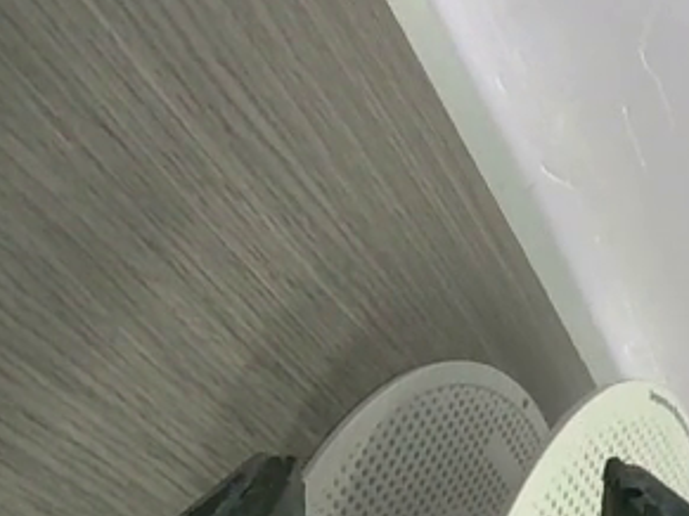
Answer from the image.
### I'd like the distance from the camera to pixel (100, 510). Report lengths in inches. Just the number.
8.1

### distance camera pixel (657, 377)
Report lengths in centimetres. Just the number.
44.6

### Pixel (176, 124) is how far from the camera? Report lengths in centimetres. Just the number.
22.2

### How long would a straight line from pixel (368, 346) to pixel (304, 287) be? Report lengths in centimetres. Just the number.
3.3

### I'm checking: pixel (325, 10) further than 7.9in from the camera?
yes

